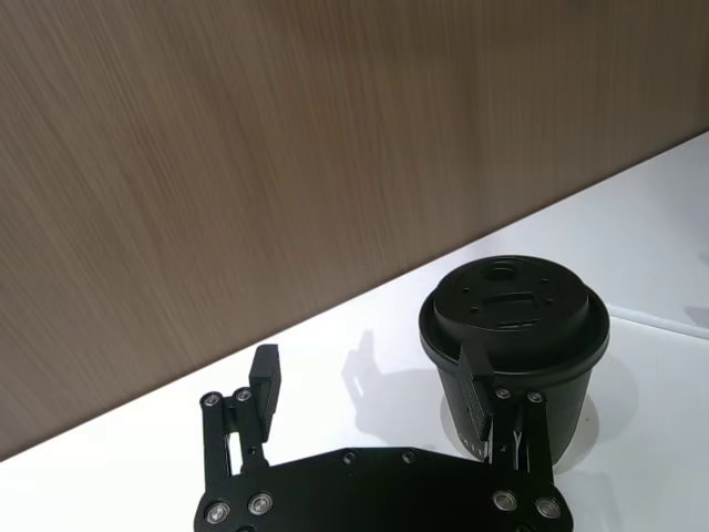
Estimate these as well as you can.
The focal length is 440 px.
How far away from the viewer does the small black lidded paper cup sit? Tell me briefly.

19.0 centimetres from the camera.

